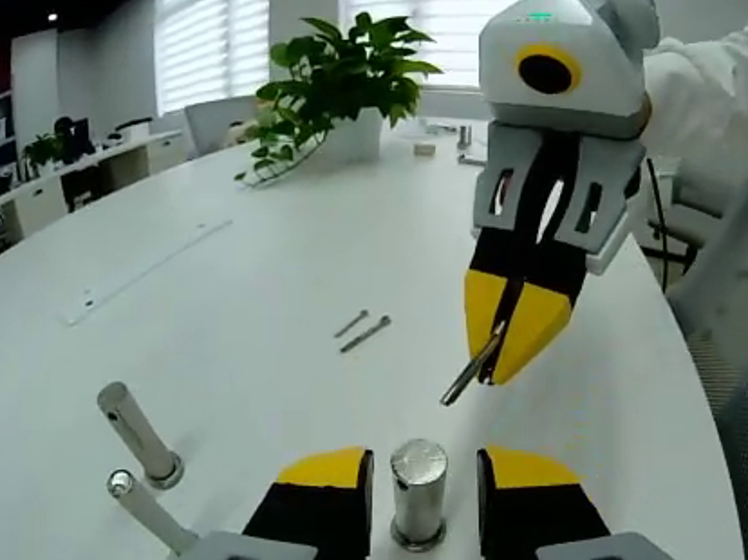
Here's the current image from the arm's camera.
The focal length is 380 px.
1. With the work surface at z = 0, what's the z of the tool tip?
The drop is 2.8 inches.
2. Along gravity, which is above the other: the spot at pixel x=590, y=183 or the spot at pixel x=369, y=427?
It's the spot at pixel x=590, y=183.
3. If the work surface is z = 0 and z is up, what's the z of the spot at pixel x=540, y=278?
It's 4.1 inches up.
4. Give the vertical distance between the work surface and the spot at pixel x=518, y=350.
Its height is 3.1 inches.
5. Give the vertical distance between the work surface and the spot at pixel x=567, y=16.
It's 8.3 inches up.
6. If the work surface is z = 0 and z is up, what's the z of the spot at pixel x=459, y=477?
Its height is 0.0 inches.
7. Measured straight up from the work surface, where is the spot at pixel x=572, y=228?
Its height is 4.8 inches.
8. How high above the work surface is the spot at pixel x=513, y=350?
Its height is 3.0 inches.
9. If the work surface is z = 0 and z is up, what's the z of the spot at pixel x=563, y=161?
It's 5.7 inches up.
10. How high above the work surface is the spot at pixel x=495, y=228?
It's 4.5 inches up.
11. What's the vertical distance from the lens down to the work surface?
It's 7.0 inches up.
